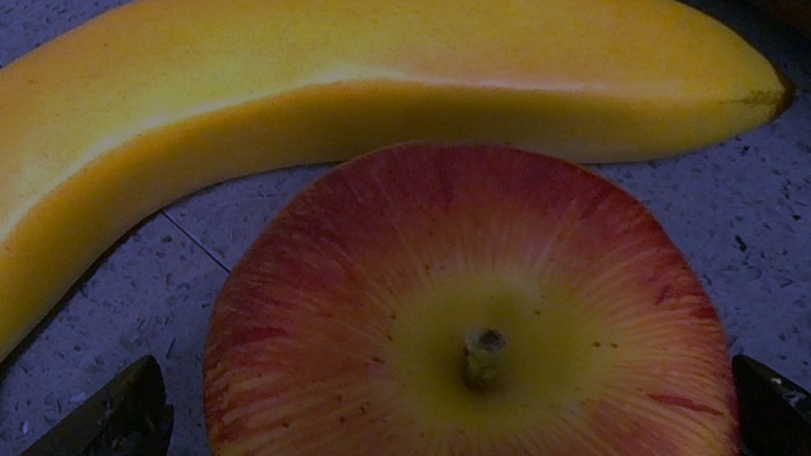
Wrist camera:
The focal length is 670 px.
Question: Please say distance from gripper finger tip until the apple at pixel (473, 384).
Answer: about 2.7 centimeters

